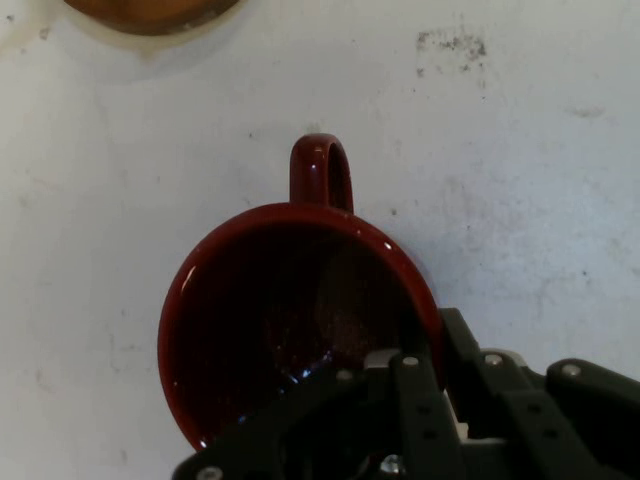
| pixel [245, 156] distance to camera (meters) | 0.32 |
| depth at pixel [20, 186] (meters) | 0.34 |
| more distant: pixel [523, 233] or pixel [174, 396] | pixel [523, 233] |
| estimated depth of pixel [239, 104] (meters) | 0.32 |
